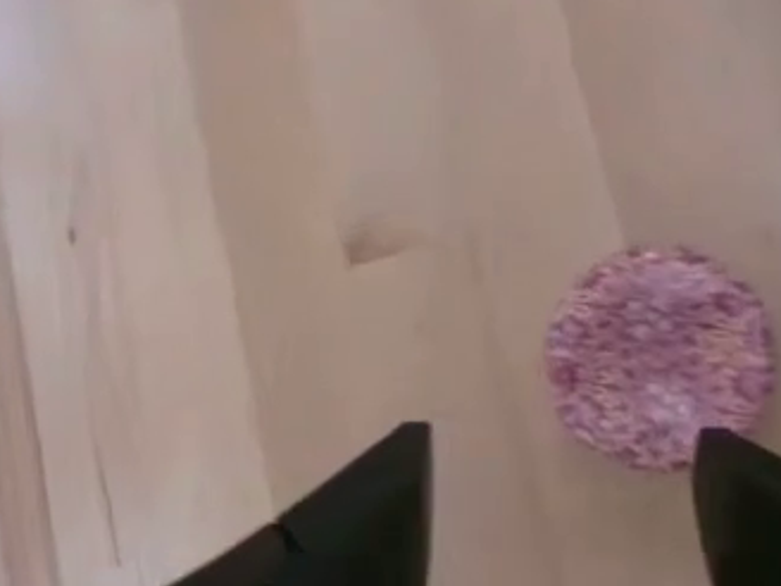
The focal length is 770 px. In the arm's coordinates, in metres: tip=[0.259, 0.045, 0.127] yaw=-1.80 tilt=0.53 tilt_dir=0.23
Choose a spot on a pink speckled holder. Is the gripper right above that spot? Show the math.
Pink speckled holder: pixel (663, 358)
Spot straight below the gripper: (634, 439)
Offset right in the picture ≈ 0.007 m
Offset up in the picture ≈ 0.022 m
Picture right, in the arm's axes = (cos(yaw), sin(yaw)) = (cos(-1.80), sin(-1.80)) = (-0.227, -0.974)
Picture up, in the arm's axes = (-sin(yaw), cos(yaw)) = (0.974, -0.227)
Move = offset right * picture right + offset up * picture up = 0.007 * (-0.227, -0.974) + 0.022 * (0.974, -0.227) = (0.020, -0.012) m
New position = tip + move = (0.259, 0.045) + (0.020, -0.012) = (0.279, 0.033) m
Distance to move = sqrt(0.020^2 + (-0.012)^2) = 0.023 m
Lined up (within 0.02 m)? 0.023 >= 0.02, so no
